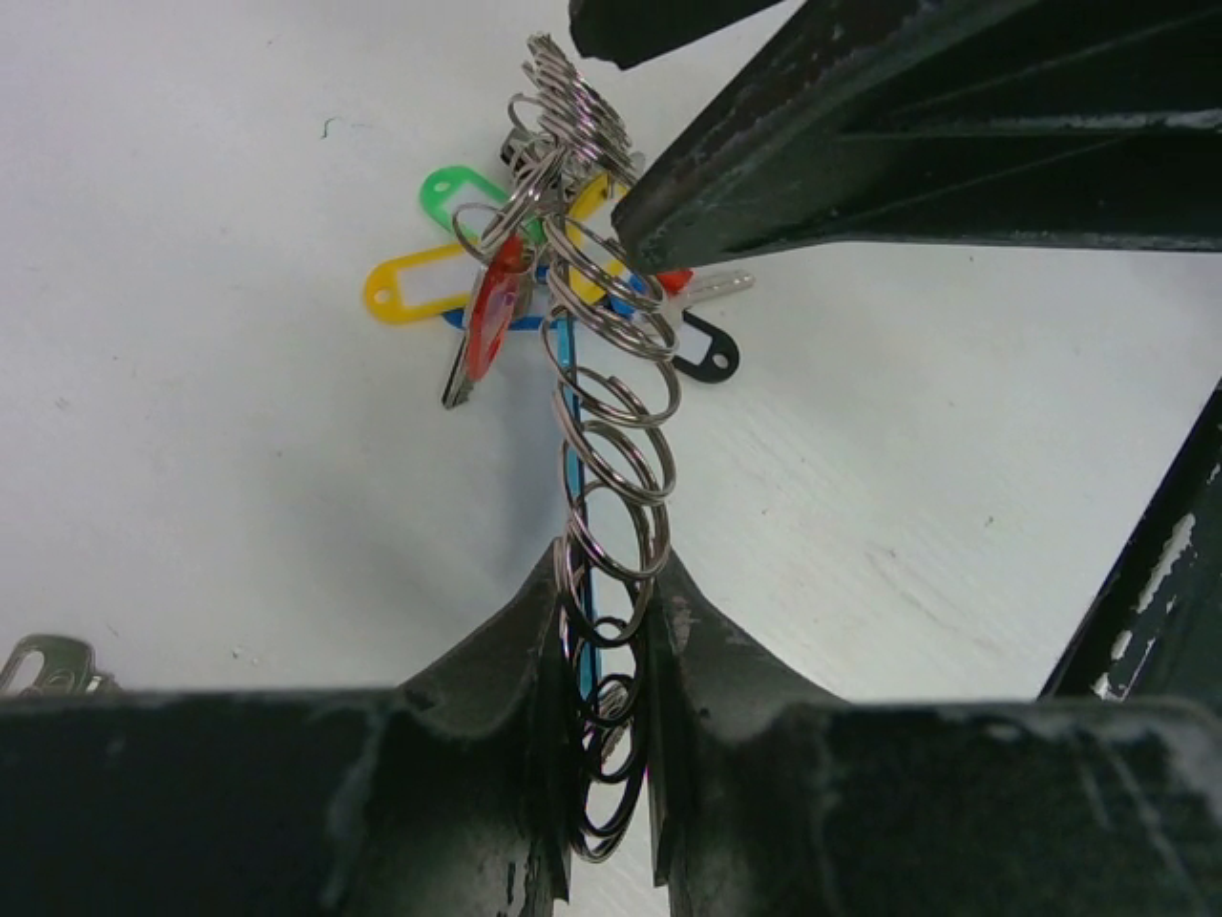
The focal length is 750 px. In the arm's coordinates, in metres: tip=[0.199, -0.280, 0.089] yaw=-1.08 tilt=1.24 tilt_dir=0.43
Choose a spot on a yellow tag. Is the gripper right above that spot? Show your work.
Yellow tag: at (422, 285)
Where the gripper would land: (574, 612)
Error right in the image ≈ -0.051 m
Error up in the image ≈ 0.106 m
Image right, in the arm's axes = (cos(yaw), sin(yaw)) = (cos(-1.08), sin(-1.08)) = (0.471, -0.882)
Image up, in the arm's axes = (-sin(yaw), cos(yaw)) = (0.882, 0.471)
Move = error right × image right + error up × image up = -0.051 × (0.471, -0.882) + 0.106 × (0.882, 0.471) = (0.069, 0.095) m
Target = tip + move = (0.199, -0.280) + (0.069, 0.095) = (0.268, -0.185) m
Length of the move = √(0.069² + 0.095²) = 0.117 m
Lined up (within 0.02 m)? 0.117 ≥ 0.02, so no
